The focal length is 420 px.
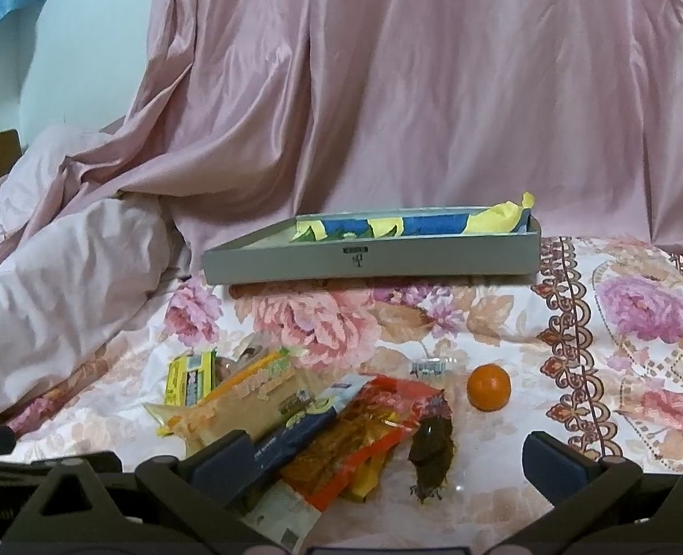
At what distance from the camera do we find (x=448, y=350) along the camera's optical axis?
37.0cm

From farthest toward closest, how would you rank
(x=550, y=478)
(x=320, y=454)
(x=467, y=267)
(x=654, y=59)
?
(x=654, y=59), (x=467, y=267), (x=320, y=454), (x=550, y=478)

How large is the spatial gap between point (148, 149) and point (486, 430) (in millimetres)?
694

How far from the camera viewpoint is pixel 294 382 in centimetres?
30.7

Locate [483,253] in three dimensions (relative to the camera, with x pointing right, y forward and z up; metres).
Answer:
(0.120, 0.345, 0.022)

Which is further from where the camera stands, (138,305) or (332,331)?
(138,305)

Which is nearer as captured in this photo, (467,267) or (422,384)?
(422,384)

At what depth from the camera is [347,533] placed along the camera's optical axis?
0.699 ft

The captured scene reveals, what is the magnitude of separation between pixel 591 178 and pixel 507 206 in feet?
0.655

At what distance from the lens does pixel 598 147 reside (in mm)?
572

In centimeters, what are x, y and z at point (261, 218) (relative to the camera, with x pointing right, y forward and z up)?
(-12.9, 67.1, 9.7)

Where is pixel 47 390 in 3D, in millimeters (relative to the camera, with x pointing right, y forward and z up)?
(-338, 380, -113)

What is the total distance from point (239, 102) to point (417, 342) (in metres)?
0.485

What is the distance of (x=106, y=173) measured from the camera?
2.074 feet

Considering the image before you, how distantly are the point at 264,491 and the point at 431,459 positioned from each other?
111mm

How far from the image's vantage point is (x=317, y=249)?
15.40 inches

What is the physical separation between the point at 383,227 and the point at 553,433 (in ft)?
1.339

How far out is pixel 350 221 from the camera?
63.1 cm

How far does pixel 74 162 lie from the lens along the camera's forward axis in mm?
600

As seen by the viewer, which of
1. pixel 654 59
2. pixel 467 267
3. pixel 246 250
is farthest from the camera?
pixel 654 59

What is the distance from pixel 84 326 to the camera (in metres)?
0.443

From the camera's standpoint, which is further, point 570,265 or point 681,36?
point 681,36

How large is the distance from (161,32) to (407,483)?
73.0cm
